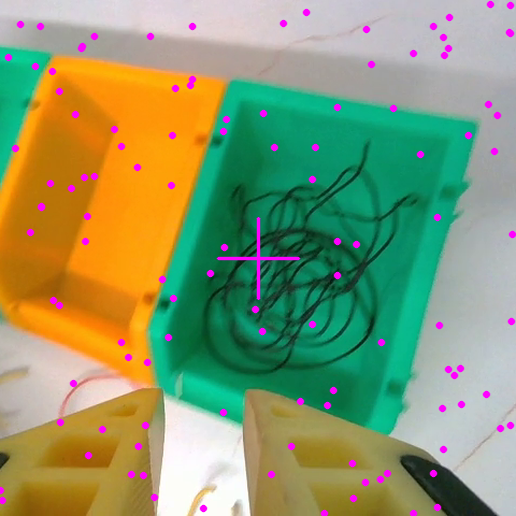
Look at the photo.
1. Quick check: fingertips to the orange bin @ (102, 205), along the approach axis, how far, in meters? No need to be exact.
~0.24 m
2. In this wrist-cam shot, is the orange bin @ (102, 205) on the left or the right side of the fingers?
left
